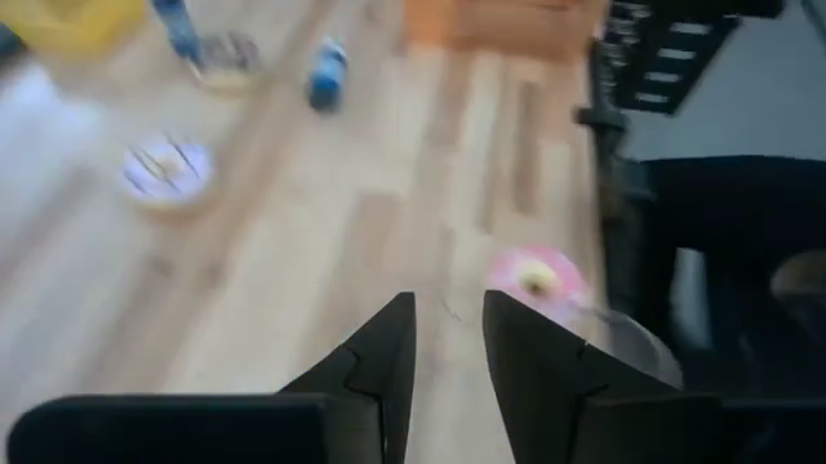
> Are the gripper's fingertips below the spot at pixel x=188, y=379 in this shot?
No
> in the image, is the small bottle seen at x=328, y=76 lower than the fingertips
No
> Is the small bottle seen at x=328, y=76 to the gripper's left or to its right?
Left
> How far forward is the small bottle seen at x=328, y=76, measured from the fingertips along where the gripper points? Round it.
0.40 metres
